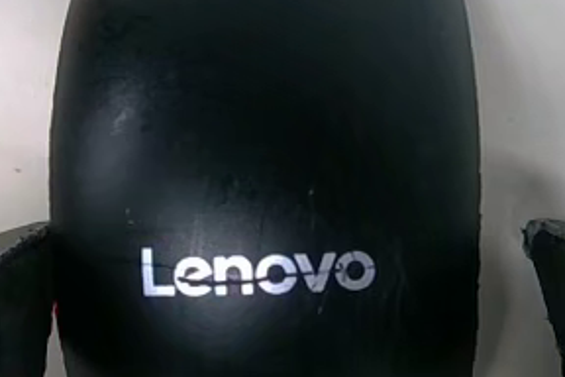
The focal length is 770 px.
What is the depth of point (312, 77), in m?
0.09
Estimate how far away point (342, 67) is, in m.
0.09
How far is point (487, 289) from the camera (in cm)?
10.4
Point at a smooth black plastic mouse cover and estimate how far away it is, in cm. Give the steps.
Position in the image: (265, 189)
Edges: (51, 176), (477, 176)
Span in the image = 477 - 51 = 426 px
Real span ~ 5.3 cm
Distance = focal length * real span / span in the image = 770 * 5.3 / 426 = 9.6 cm
